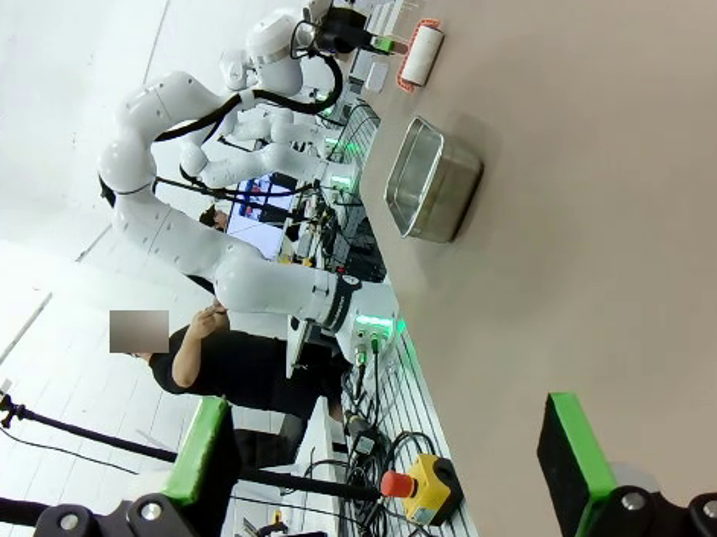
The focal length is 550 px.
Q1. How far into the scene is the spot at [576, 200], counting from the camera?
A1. About 40.4 centimeters

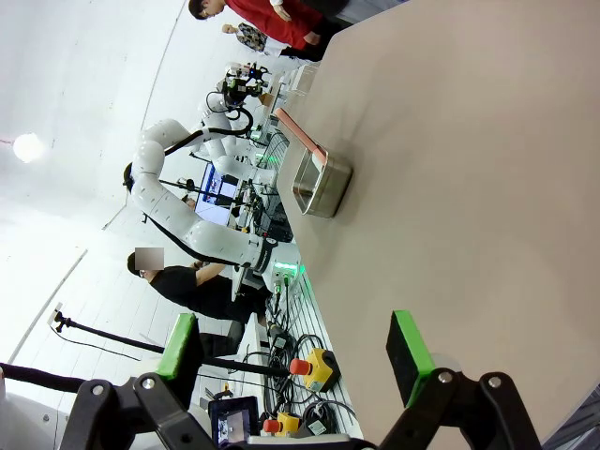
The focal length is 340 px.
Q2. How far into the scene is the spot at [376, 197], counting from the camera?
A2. About 49.8 centimeters

